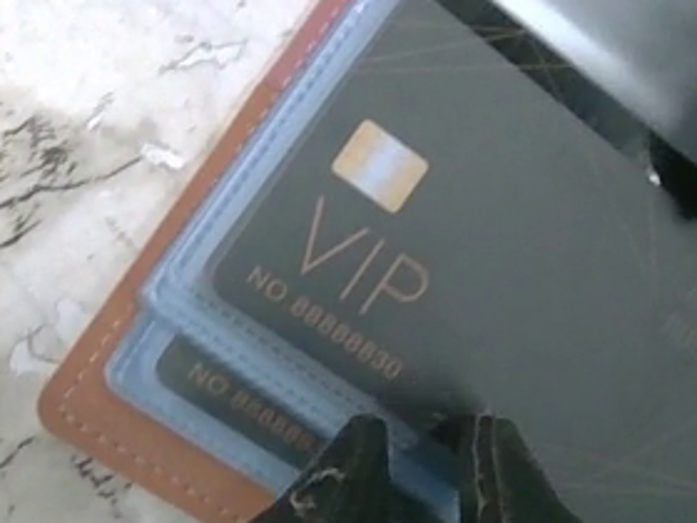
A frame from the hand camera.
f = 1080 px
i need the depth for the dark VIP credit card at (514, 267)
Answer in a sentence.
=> I'd estimate 15.9 cm.
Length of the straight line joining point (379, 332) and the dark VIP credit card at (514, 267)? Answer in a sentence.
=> I'd say 2.2 cm.
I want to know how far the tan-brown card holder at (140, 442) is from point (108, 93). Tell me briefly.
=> 5.1 cm or so.
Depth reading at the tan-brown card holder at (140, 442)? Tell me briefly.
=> 16.6 cm from the camera.
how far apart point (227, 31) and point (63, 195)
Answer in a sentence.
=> My estimate is 3.3 cm.
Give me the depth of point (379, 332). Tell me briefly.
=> Estimated at 16.1 cm.
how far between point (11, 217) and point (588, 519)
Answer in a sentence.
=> It comes to 9.7 cm.
